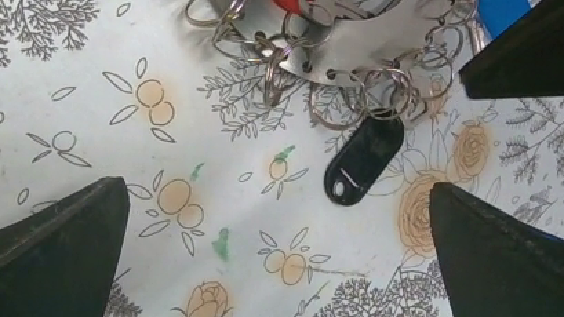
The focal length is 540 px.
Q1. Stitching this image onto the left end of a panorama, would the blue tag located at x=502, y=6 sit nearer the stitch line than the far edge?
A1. Yes

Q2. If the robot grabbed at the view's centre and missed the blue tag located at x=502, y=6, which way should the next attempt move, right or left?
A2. Right

